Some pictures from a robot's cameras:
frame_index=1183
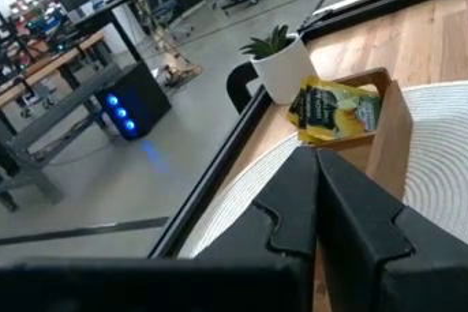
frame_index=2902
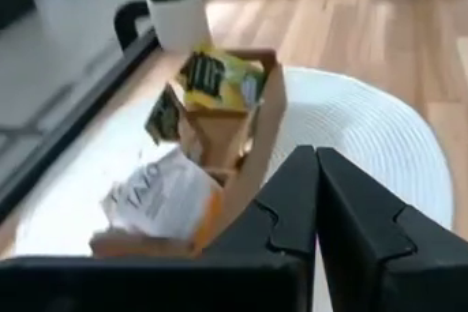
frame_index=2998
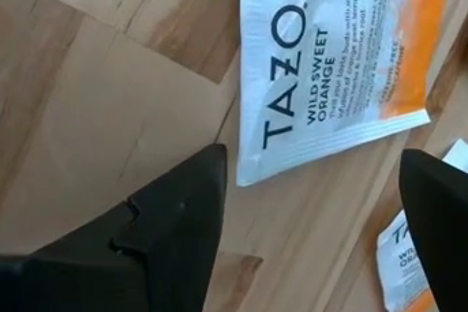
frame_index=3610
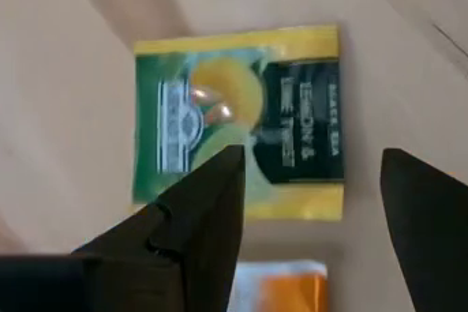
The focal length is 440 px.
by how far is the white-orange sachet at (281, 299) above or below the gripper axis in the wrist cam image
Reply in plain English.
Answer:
58mm down in the tool frame.
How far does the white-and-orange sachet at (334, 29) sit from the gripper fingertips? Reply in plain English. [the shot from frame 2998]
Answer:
37mm from the fingertips.
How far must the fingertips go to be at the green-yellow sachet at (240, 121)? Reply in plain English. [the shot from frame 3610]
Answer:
The green-yellow sachet at (240, 121) is 55mm away.
